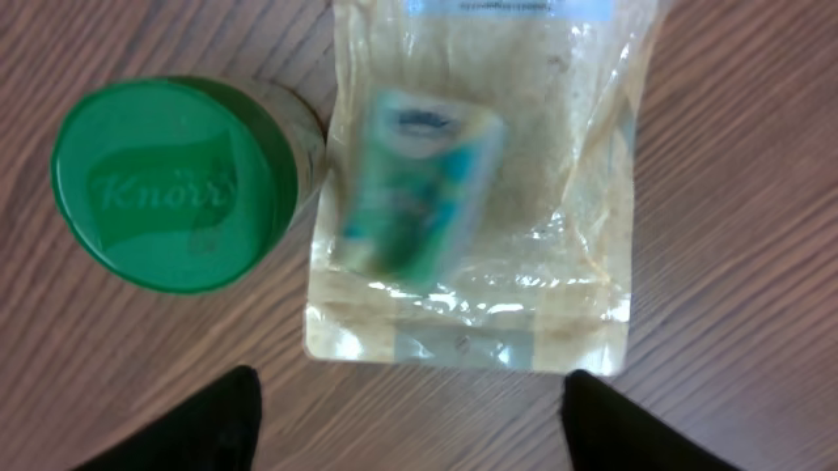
[request] Are the gripper's fingertips right or left of the packet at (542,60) from this viewpoint? Answer in JSON.
[reply] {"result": "left"}
[request] Which way sideways should the green lid move so that it sits halfway across the photo horizontally? Answer in JSON.
[reply] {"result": "right"}
[request] quick one: in the image, would the green lid go down or up to get to the packet? Answer in JSON.
[reply] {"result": "up"}
[request] If the gripper were moved 20 cm forward, would its fingertips stop short of the packet? Answer in JSON.
[reply] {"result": false}
[request] i'm wondering: would 10 cm forward take the fingertips past the green lid? Answer in JSON.
[reply] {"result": true}
